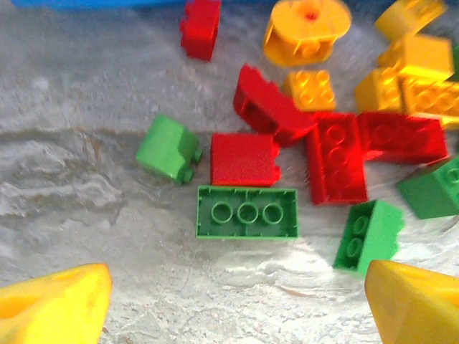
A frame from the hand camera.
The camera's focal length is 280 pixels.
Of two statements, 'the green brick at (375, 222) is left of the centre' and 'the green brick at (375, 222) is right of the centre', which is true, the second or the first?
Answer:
The second.
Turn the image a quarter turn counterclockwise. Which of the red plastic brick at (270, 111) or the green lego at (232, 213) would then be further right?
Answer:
The green lego.
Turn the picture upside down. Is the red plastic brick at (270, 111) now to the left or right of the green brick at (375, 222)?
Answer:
Right.
